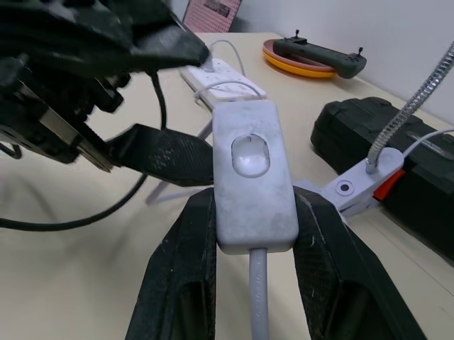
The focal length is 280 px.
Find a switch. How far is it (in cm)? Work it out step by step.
Position in the image: (250, 174)
Edge pixels: (214, 179), (289, 174)
Size in pixels = sqrt((289 - 214)^2 + (179 - 174)^2) = 75 px
Real size: about 2.4 cm
Depth = focal length * real size / size in pixels = 280 * 2.4 / 75 = 9.0 cm
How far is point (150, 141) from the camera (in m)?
0.152
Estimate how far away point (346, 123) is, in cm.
33.2
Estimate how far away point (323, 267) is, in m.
0.064
